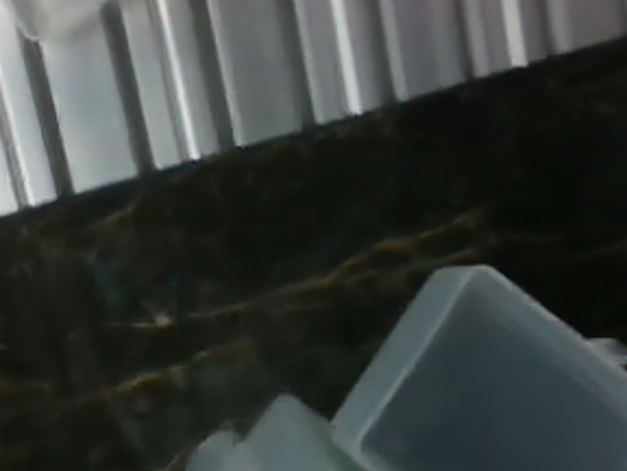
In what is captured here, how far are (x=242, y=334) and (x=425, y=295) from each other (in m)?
0.093

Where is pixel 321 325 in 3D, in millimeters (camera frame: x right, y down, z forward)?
(4, 44, 483)

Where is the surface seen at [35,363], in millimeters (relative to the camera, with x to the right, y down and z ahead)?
(-133, 61, 461)

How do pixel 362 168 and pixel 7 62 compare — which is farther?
pixel 362 168

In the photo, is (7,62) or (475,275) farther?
(7,62)

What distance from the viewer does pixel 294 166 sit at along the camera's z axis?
18.46 inches

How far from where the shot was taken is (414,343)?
1.297ft

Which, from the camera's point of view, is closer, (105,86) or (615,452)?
(615,452)

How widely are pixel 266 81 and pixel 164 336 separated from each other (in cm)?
13.1

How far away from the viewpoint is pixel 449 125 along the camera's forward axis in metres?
0.479

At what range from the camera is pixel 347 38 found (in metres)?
0.465

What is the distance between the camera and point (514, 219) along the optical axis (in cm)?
49.2

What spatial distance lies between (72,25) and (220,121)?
0.081m

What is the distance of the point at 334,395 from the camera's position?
19.28 inches

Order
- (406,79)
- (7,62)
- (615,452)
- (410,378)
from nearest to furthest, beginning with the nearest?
(410,378) → (615,452) → (7,62) → (406,79)

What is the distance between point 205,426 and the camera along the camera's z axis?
0.481 meters

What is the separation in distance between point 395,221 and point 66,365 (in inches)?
6.82

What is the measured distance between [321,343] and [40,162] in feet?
0.529

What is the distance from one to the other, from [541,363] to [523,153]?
131mm

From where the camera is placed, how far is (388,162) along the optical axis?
476 millimetres

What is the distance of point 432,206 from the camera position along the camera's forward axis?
0.483 m

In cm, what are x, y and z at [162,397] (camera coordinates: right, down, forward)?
(-7.4, 7.9, 47.5)

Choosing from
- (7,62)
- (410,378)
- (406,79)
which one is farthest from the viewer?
(406,79)
